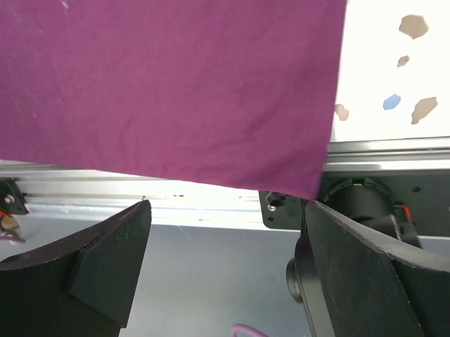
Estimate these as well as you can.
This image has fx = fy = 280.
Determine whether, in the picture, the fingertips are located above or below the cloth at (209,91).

below

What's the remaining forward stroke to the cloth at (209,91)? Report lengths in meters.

0.155 m

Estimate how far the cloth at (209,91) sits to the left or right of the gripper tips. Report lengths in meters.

0.019 m left

